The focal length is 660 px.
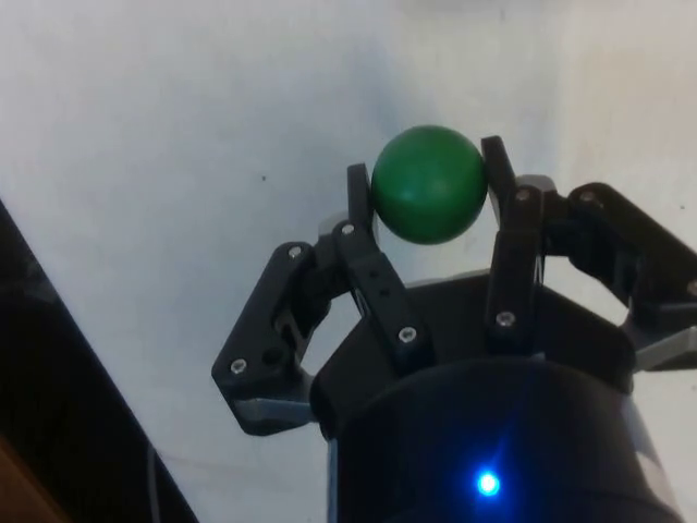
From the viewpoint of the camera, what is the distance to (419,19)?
1.114ft

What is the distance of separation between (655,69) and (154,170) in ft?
0.959

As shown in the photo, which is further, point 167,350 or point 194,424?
point 194,424

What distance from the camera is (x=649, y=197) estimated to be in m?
0.393

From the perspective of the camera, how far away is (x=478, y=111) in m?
0.368

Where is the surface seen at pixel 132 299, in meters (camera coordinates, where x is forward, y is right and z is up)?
(0.495, -0.163, -0.019)

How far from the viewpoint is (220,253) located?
456mm

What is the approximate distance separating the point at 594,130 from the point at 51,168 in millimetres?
329

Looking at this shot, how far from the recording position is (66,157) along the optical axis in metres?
0.418

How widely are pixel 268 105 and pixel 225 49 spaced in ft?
0.122

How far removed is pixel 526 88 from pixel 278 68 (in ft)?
0.442

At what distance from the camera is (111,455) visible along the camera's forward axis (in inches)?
32.16

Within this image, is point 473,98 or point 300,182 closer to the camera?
point 473,98

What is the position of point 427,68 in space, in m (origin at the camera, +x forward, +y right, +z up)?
(0.356, 0.041, 0.110)

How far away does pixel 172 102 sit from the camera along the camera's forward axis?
385mm

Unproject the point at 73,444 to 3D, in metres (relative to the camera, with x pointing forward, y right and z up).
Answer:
(0.818, -0.339, -0.209)

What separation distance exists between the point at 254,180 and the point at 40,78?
0.436 ft

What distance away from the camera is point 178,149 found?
15.96 inches

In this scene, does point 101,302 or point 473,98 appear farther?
point 101,302

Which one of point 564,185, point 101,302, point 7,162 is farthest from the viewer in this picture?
point 101,302

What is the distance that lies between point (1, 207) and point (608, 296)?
0.413 metres

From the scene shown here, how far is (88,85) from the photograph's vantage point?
38.4cm

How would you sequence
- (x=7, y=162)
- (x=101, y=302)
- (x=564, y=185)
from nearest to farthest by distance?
(x=564, y=185), (x=7, y=162), (x=101, y=302)
